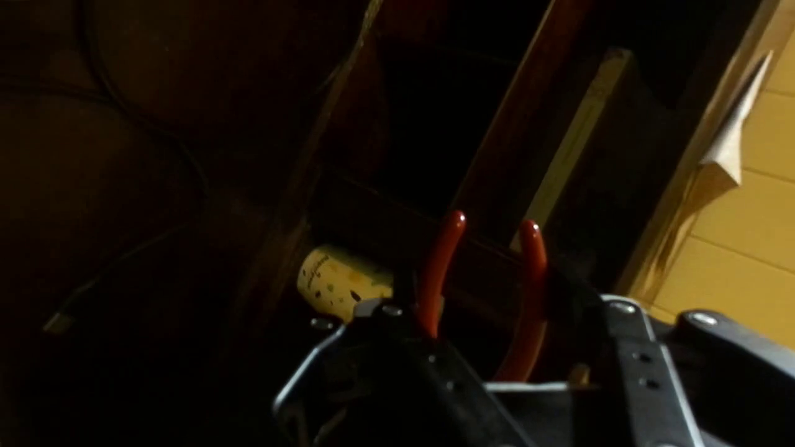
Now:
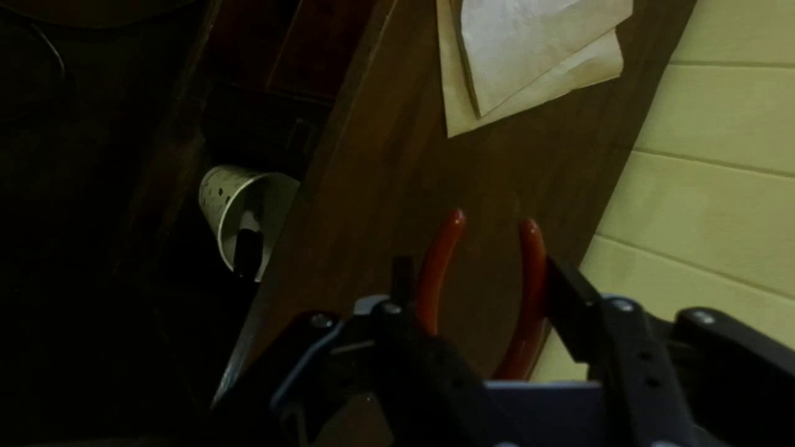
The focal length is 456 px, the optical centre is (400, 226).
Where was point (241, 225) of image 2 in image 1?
hidden
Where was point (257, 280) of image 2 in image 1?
hidden
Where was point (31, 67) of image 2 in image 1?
[167, 182]
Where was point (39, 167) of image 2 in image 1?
[163, 283]
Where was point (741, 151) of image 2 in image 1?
[766, 251]
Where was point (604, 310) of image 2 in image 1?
on the gripper
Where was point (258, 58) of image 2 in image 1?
[361, 139]
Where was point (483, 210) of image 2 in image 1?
hidden
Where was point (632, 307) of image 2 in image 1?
on the gripper
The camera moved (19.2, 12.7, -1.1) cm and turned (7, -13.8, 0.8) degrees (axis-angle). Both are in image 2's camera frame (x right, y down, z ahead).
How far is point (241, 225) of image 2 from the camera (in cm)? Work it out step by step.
Same point in image 1: hidden, so can't triangulate
Depth by eye ≈ 37.0 cm
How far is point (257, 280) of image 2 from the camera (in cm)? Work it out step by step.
Same point in image 1: hidden, so can't triangulate
Depth by eye ≈ 35.0 cm
